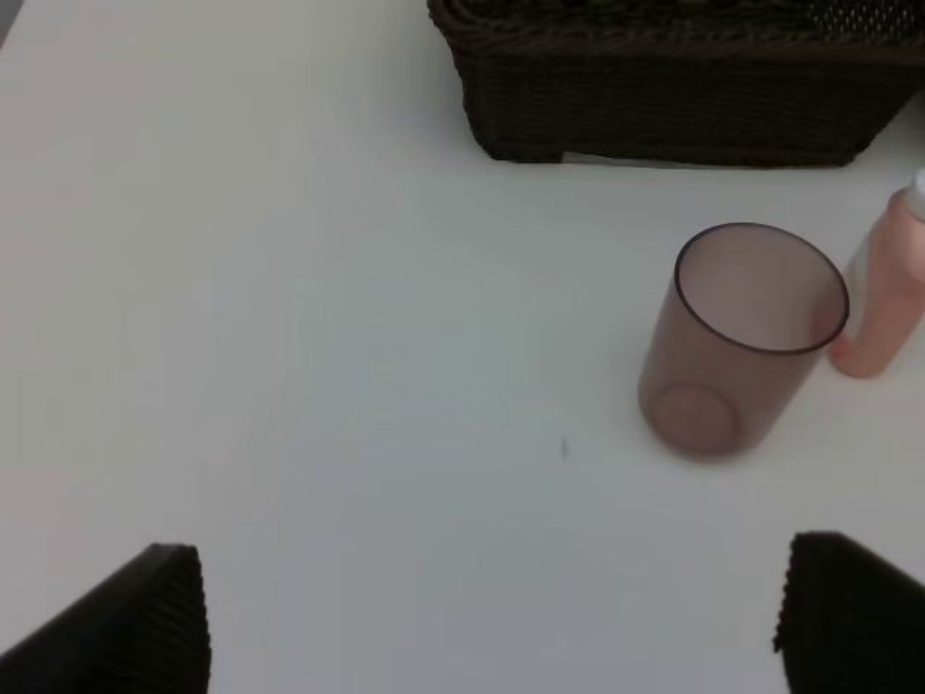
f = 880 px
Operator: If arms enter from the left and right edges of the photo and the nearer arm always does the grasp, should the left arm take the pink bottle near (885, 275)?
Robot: no
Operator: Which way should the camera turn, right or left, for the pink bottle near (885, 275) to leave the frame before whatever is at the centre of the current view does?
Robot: left
